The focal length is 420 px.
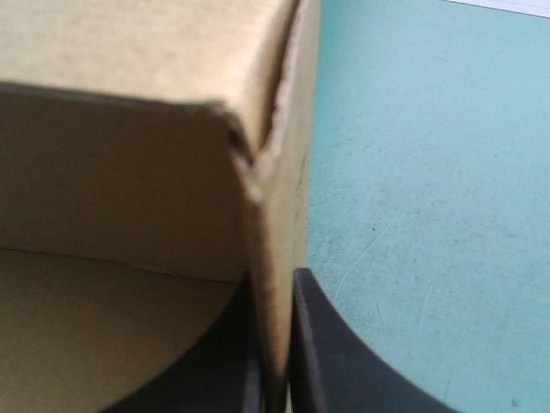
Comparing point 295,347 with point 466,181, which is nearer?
point 295,347

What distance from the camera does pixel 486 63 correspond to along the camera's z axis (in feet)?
1.277

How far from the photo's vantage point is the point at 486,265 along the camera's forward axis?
0.866 feet

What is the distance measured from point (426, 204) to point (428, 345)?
9.7 centimetres

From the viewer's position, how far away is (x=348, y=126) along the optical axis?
1.113 feet

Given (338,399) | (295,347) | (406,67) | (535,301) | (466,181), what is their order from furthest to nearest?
(406,67) → (466,181) → (535,301) → (295,347) → (338,399)

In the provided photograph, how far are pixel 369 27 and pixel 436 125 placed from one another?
14.3 centimetres

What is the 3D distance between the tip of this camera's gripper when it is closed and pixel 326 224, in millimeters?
164

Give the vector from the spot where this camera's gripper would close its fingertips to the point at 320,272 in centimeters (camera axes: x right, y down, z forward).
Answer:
(2.7, 2.1, 13.9)

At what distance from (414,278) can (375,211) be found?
0.170 ft

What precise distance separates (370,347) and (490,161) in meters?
0.172

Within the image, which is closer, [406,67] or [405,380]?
[405,380]

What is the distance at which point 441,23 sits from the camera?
0.433 meters

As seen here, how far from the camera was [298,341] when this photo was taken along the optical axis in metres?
0.086

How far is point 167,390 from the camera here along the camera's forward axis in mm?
64

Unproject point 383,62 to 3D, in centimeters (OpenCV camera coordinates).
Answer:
(10.0, -11.3, 39.0)

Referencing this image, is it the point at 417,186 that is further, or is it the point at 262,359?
the point at 417,186

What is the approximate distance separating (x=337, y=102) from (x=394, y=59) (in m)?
0.083

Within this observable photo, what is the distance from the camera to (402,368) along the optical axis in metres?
0.227

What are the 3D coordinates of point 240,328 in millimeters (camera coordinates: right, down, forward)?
(-7, 29, 86)

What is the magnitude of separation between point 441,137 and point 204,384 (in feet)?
1.012

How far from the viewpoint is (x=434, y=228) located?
0.281 meters

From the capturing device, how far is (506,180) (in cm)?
30.6

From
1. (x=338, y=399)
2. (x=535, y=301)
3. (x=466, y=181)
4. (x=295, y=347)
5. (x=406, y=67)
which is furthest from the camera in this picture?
(x=406, y=67)

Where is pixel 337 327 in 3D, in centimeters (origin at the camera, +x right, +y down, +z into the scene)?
(1.3, 2.9, 8.7)

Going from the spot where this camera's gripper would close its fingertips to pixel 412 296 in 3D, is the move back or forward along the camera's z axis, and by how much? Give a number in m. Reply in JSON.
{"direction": "forward", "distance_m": 0.129}

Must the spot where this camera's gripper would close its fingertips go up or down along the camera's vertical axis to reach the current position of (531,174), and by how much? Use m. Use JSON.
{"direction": "up", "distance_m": 0.041}
